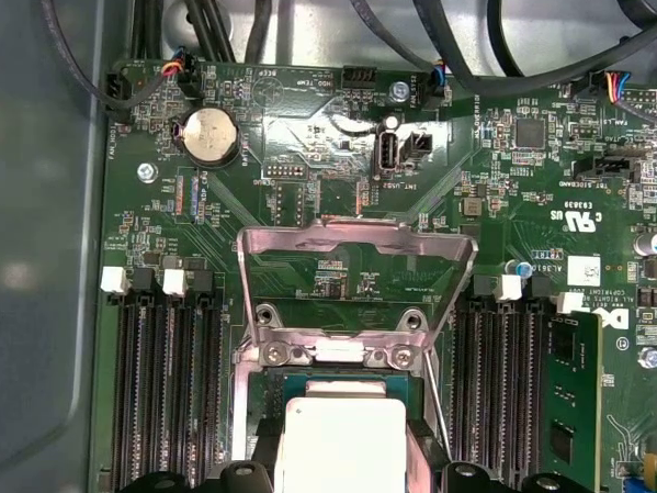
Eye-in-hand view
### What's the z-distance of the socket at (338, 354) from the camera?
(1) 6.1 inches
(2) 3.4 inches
1

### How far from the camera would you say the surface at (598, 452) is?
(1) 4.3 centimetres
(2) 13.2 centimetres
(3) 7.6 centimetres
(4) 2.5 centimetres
2

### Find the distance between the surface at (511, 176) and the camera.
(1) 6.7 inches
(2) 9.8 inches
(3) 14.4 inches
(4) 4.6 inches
1

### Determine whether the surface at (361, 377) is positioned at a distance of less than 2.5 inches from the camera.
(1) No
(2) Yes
1

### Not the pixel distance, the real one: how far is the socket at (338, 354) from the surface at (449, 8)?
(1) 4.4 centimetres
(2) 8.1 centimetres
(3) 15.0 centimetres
3

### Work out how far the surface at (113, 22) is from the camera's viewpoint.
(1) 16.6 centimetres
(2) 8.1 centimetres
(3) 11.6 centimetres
1

